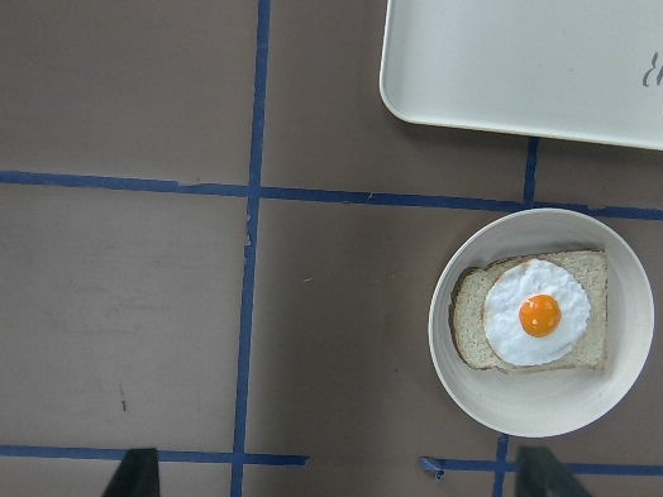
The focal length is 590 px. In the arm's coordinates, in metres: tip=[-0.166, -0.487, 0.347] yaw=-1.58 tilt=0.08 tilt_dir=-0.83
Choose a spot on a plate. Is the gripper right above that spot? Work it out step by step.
Plate: at (549, 402)
Spot straight below the gripper: (280, 295)
Error right in the picture ≈ 0.240 m
Error up in the picture ≈ -0.102 m
Picture right, in the arm's axes = (cos(yaw), sin(yaw)) = (cos(-1.58), sin(-1.58)) = (-0.009, -1.000)
Picture up, in the arm's axes = (-sin(yaw), cos(yaw)) = (1.000, -0.009)
Move = error right · picture right + error up · picture up = 0.240 · (-0.009, -1.000) + (-0.102) · (1.000, -0.009) = (-0.104, -0.239) m
Goal = tip + move = (-0.166, -0.487) + (-0.104, -0.239) = (-0.270, -0.726) m
Length of the move = √((-0.104)² + (-0.239)²) = 0.261 m
Lined up (within 0.02 m)? 0.261 ≥ 0.02, so no
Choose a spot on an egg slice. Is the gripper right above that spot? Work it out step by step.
Egg slice: at (538, 306)
Spot straight below the gripper: (280, 295)
Error right in the picture ≈ 0.216 m
Error up in the picture ≈ -0.010 m
Picture right, in the arm's axes = (cos(yaw), sin(yaw)) = (cos(-1.58), sin(-1.58)) = (-0.009, -1.000)
Picture up, in the arm's axes = (-sin(yaw), cos(yaw)) = (1.000, -0.009)
Move = error right · picture right + error up · picture up = 0.216 · (-0.009, -1.000) + (-0.010) · (1.000, -0.009) = (-0.012, -0.216) m
Goal = tip + move = (-0.166, -0.487) + (-0.012, -0.216) = (-0.178, -0.703) m
Length of the move = √((-0.012)² + (-0.216)²) = 0.216 m
Lined up (within 0.02 m)? 0.216 ≥ 0.02, so no
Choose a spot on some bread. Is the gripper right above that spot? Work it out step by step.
Bread: at (585, 263)
Spot straight below the gripper: (280, 295)
Error right in the picture ≈ 0.262 m
Error up in the picture ≈ 0.024 m
Picture right, in the arm's axes = (cos(yaw), sin(yaw)) = (cos(-1.58), sin(-1.58)) = (-0.009, -1.000)
Picture up, in the arm's axes = (-sin(yaw), cos(yaw)) = (1.000, -0.009)
Move = error right · picture right + error up · picture up = 0.262 · (-0.009, -1.000) + 0.024 · (1.000, -0.009) = (0.022, -0.262) m
Goal = tip + move = (-0.166, -0.487) + (0.022, -0.262) = (-0.144, -0.749) m
Length of the move = √(0.022² + (-0.262)²) = 0.263 m
Lined up (within 0.02 m)? 0.263 ≥ 0.02, so no
